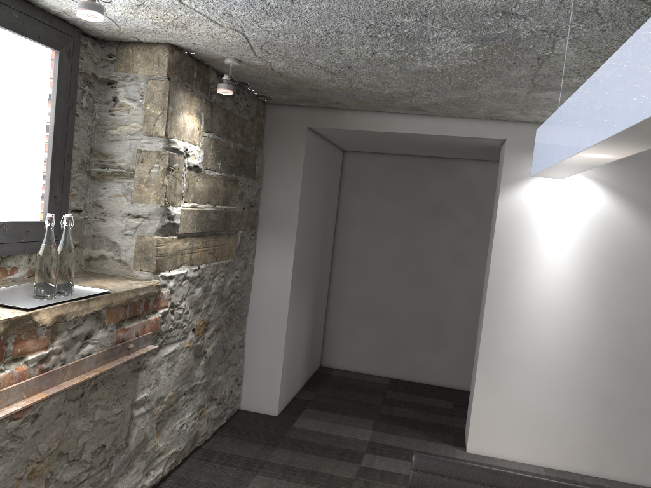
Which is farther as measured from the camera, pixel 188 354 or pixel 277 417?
pixel 277 417

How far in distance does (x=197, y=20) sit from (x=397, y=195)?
3147 mm

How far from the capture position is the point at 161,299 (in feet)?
8.67

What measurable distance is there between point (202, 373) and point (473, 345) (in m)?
2.66

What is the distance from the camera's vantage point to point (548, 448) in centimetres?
357

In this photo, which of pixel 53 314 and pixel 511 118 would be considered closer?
pixel 53 314

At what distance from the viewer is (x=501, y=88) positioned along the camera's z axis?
2.69 m

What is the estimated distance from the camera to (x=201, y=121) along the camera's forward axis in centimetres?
287

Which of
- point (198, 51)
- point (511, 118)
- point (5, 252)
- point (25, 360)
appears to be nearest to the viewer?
point (25, 360)

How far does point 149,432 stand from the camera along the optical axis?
267cm

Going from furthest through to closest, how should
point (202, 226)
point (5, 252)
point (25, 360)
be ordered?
point (202, 226) > point (5, 252) > point (25, 360)

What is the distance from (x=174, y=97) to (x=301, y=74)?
0.66 metres

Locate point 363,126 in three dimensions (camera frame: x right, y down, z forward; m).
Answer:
(0.25, -0.78, 3.72)

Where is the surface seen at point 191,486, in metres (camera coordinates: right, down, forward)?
(-0.69, 1.24, 2.89)

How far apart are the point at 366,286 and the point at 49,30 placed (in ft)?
11.4

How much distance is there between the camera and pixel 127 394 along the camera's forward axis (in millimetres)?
2478

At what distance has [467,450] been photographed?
368 centimetres

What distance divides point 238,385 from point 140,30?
2.42m

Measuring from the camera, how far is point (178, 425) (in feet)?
9.84

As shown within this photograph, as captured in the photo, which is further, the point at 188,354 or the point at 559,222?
the point at 559,222

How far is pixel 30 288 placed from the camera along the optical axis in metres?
2.12

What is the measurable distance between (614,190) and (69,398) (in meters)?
3.14

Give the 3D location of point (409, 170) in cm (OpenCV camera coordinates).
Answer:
(74, -65, 502)
